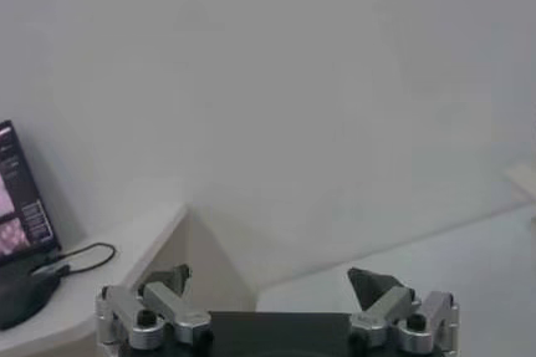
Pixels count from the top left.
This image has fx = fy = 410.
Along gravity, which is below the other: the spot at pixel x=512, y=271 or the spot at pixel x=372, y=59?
The spot at pixel x=512, y=271.
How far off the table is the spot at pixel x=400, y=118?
7.9 inches.
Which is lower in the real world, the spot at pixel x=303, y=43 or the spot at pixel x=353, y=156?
The spot at pixel x=353, y=156.
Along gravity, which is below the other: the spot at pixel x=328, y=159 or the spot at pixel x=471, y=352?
The spot at pixel x=471, y=352.
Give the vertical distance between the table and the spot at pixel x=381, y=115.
8.5 inches.
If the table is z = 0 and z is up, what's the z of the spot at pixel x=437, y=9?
13.0 inches.
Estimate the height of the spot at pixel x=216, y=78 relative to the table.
14.7 inches.
